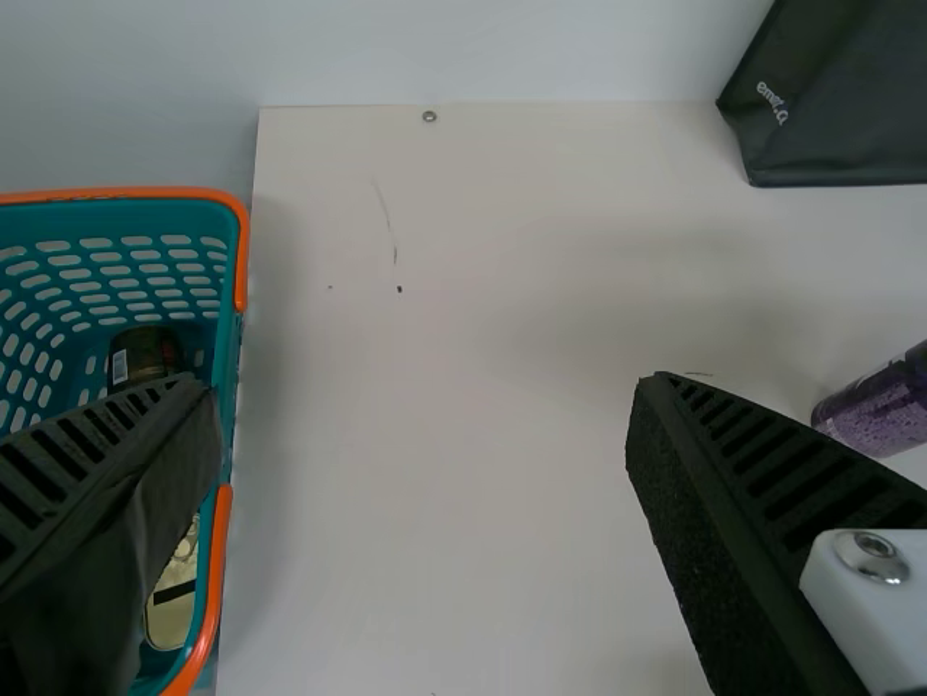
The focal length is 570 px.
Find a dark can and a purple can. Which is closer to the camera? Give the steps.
Dark can: at (147, 354), depth ≈ 51.7 cm
Purple can: at (877, 413), depth ≈ 38.0 cm
Compare the depths: 38.0 < 51.7
Answer: purple can
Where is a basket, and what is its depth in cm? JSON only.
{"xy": [97, 261], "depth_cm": 50.4}
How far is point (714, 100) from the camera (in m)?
0.622
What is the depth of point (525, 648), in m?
0.362
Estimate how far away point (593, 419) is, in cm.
43.9
